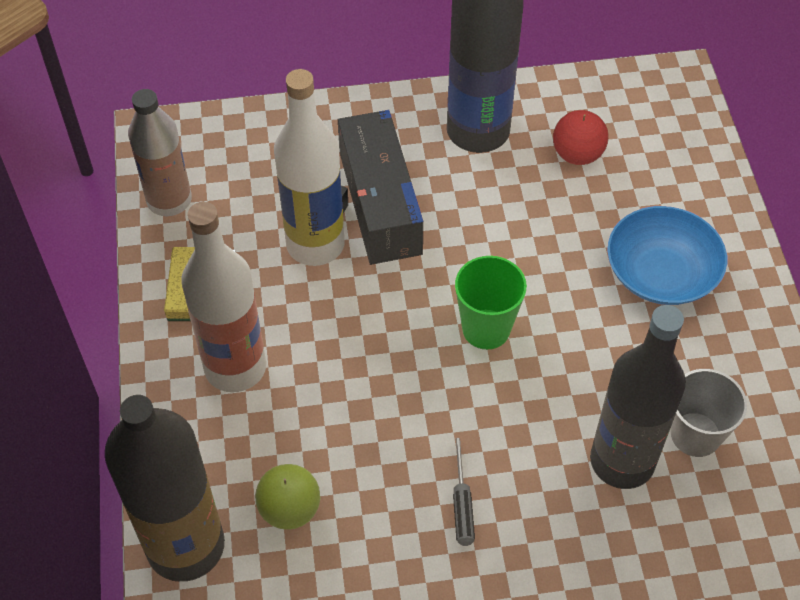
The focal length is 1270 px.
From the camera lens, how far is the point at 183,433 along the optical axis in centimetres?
120.8

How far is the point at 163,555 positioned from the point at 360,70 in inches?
69.35

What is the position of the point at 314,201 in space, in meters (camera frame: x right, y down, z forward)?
(-0.102, -0.117, 1.514)

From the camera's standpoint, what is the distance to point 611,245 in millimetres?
1599

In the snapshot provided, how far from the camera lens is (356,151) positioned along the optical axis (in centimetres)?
163.5

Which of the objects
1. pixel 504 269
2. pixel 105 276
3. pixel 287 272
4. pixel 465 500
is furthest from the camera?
pixel 105 276

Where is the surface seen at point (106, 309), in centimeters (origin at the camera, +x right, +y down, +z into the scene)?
(-58.6, 1.9, 253.6)

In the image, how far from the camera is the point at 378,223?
1570 mm

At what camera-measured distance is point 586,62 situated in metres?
1.820

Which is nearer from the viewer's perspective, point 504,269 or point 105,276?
point 504,269

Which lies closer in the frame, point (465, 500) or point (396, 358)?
point (465, 500)

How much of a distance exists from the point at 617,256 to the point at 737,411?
0.891 feet

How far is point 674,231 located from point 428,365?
372mm

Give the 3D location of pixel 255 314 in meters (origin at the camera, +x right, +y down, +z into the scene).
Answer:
(-0.163, 0.016, 1.434)

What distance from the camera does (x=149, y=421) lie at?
3.791 ft

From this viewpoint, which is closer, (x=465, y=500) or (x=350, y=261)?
(x=465, y=500)

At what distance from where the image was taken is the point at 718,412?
1478mm

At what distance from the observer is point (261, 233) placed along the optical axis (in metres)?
1.652

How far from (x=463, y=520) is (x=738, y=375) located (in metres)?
0.391

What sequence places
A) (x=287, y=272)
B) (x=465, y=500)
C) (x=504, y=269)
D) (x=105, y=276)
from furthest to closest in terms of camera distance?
(x=105, y=276), (x=287, y=272), (x=504, y=269), (x=465, y=500)

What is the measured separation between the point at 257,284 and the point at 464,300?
0.878 feet

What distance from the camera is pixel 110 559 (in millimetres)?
2243

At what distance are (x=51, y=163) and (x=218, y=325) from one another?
1.493 metres
